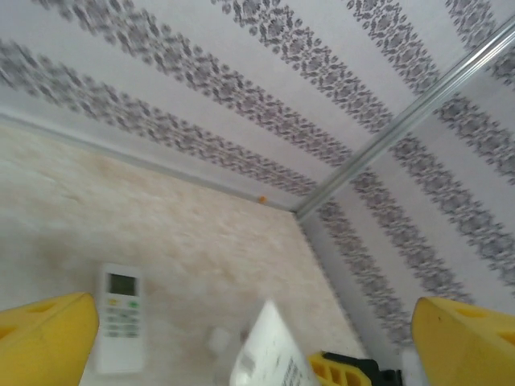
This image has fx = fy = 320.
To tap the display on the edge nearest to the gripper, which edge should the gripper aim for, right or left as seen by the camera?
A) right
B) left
A
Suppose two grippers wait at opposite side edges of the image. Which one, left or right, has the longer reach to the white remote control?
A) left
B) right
B
